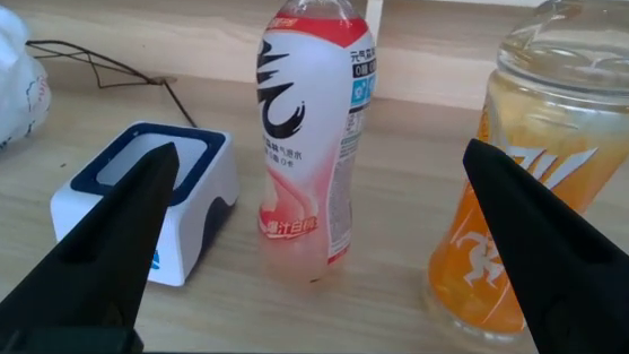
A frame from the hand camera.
- depth to the pink bottle near 315,135: 189 mm
- the orange bottle near 482,245 depth from viewpoint: 201 mm
- depth of the spot at pixel 383,227: 313 mm
